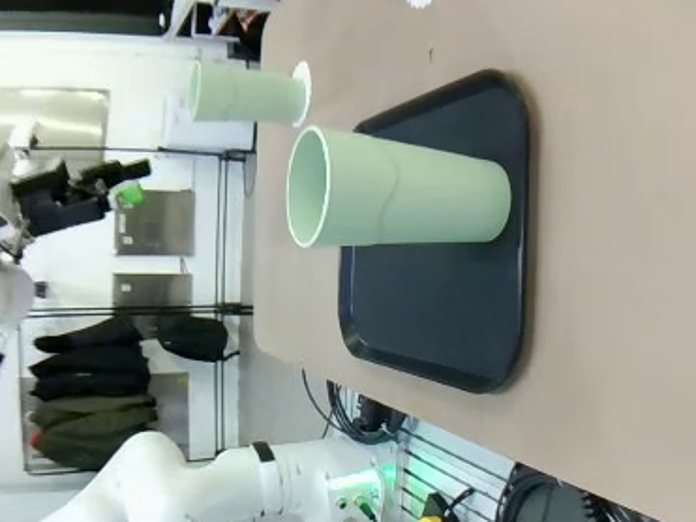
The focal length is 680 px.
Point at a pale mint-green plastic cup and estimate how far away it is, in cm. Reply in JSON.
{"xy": [361, 190], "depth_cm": 45.1}
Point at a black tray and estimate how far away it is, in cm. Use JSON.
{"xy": [428, 310], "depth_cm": 63.8}
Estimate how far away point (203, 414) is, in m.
4.457
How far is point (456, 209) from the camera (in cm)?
49.3
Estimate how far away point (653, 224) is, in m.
0.388
